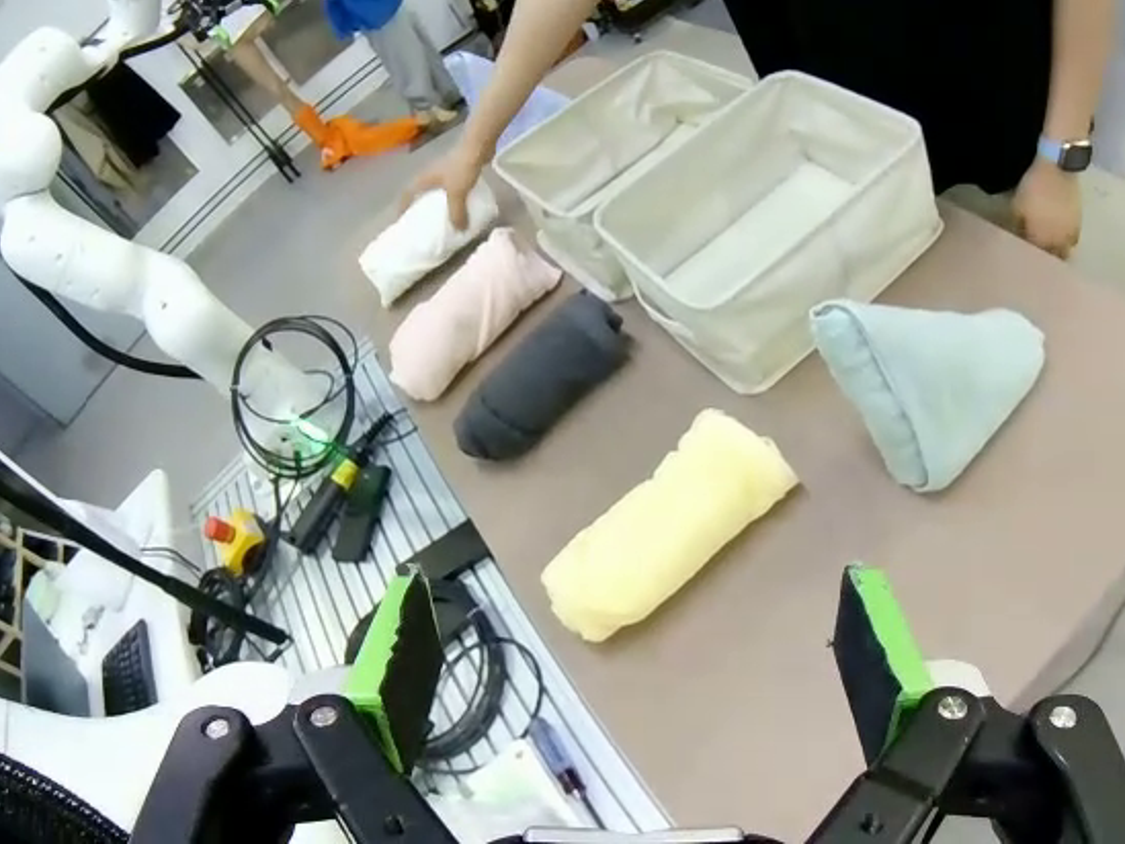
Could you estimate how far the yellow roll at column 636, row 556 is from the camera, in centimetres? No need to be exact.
58 cm.
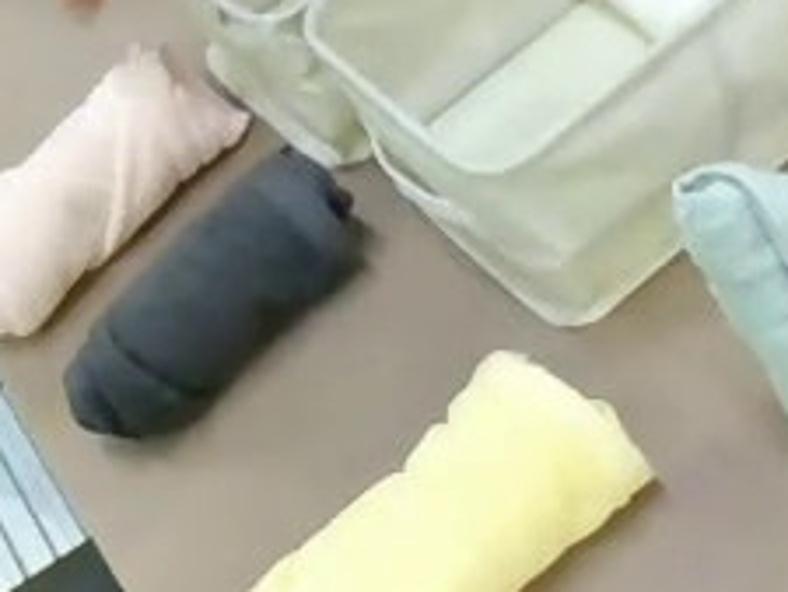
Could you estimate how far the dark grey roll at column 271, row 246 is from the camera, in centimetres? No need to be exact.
75 cm.
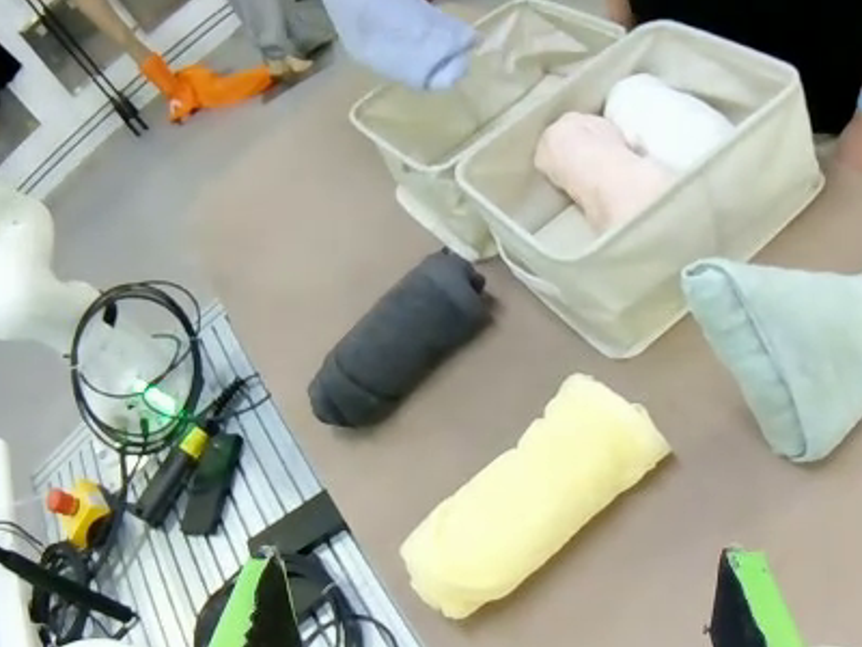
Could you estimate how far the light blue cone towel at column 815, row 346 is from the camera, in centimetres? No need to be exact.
50 cm.
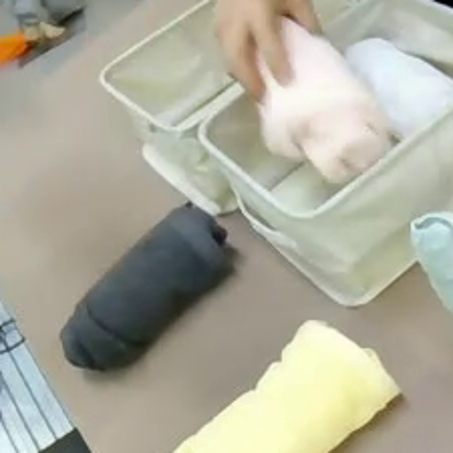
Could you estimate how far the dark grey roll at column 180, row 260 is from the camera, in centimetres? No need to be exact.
75 cm.
